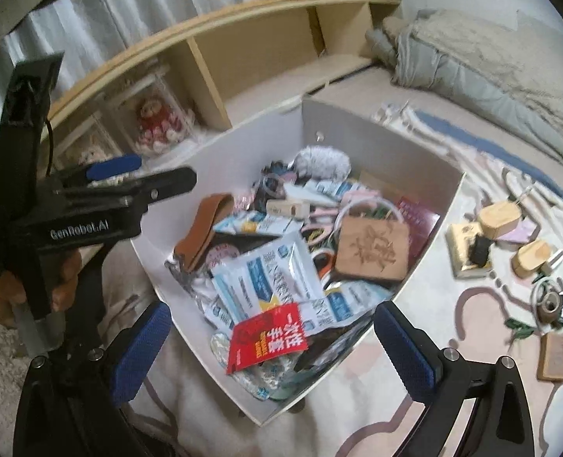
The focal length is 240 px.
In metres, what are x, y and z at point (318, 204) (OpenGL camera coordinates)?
(0.047, 0.031, -0.308)

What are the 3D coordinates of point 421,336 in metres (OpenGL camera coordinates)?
(0.056, -0.042, -0.077)

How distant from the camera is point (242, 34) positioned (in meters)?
0.60

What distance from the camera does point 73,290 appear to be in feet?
0.41

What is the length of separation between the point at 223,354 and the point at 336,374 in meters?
0.12

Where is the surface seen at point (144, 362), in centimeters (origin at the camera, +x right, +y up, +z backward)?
(-5.6, -5.6, -7.6)

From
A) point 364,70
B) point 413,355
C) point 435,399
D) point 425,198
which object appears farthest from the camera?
point 364,70

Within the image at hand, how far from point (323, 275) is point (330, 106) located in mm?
232

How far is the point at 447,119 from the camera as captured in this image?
45.6cm

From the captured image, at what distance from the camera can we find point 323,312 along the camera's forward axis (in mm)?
195

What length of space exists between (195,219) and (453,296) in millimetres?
345

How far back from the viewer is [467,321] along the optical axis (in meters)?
0.20

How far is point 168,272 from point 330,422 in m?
0.25

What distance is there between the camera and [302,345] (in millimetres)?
153

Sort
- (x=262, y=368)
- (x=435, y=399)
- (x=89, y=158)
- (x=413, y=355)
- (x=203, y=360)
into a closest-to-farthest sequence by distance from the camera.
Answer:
(x=435, y=399), (x=413, y=355), (x=203, y=360), (x=262, y=368), (x=89, y=158)

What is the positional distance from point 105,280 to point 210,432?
0.36 metres

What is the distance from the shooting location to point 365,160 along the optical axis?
0.32m

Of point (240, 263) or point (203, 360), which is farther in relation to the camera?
point (240, 263)

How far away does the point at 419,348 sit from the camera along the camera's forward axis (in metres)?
0.07

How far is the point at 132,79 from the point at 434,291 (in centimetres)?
62.9

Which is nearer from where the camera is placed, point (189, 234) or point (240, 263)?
point (240, 263)

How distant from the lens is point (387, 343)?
93 mm

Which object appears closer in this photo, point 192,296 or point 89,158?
point 192,296
